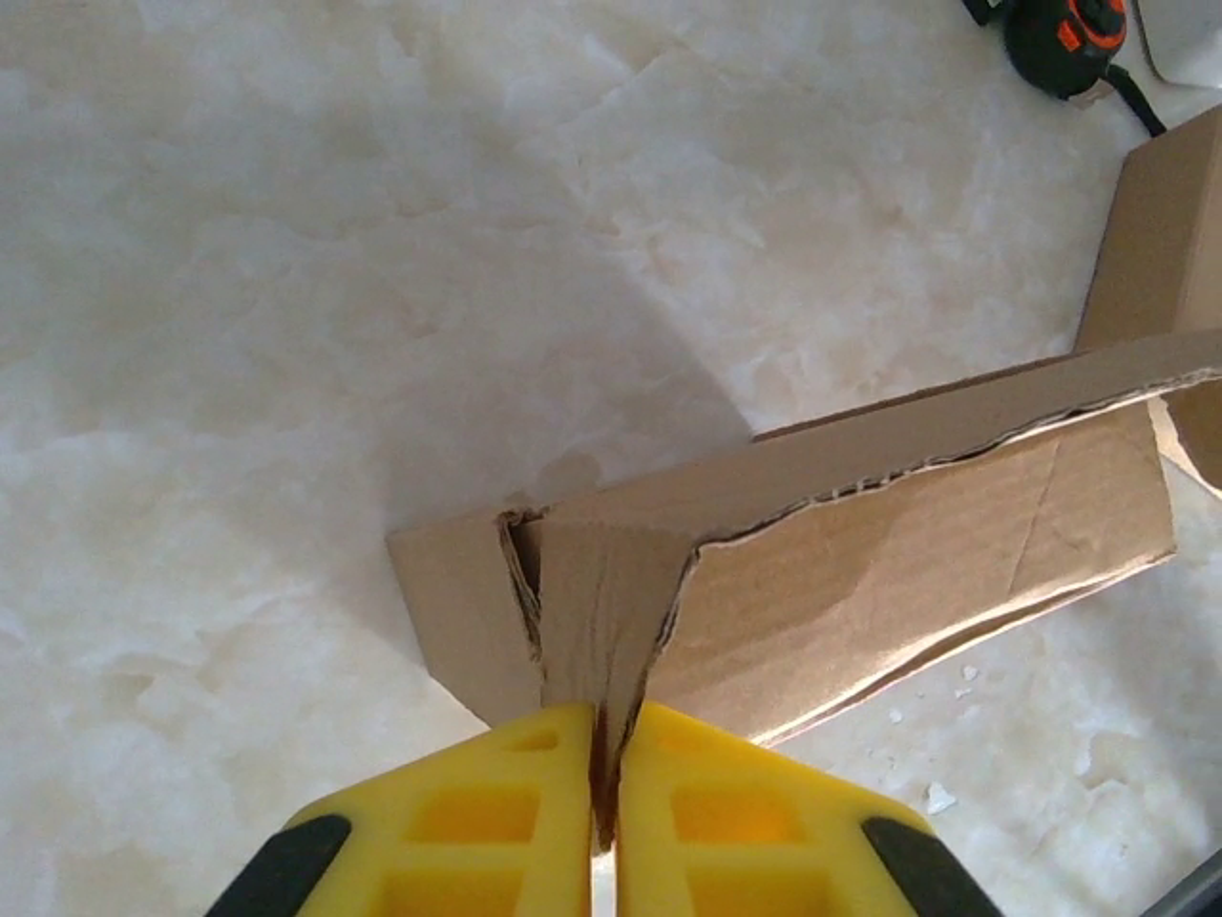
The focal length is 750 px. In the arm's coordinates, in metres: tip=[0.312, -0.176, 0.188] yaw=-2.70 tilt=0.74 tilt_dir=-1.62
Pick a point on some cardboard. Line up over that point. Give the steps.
Cardboard: at (1156, 285)
Going straight down, the gripper lands at: (397, 652)
Offset right in the picture ≈ 0.350 m
Offset up in the picture ≈ 0.172 m
Picture right, in the arm's axes = (cos(yaw), sin(yaw)) = (cos(-2.70), sin(-2.70)) = (-0.904, -0.427)
Picture up, in the arm's axes = (-sin(yaw), cos(yaw)) = (0.427, -0.904)
Move = offset right × picture right + offset up × picture up = 0.350 × (-0.904, -0.427) + 0.172 × (0.427, -0.904) = (-0.243, -0.305) m
Goal = tip + move = (0.312, -0.176) + (-0.243, -0.305) = (0.069, -0.481) m
Distance to move = √((-0.243)² + (-0.305)²) = 0.390 m
Lined up before the move (within 0.02 m)? 0.390 ≥ 0.02, so no
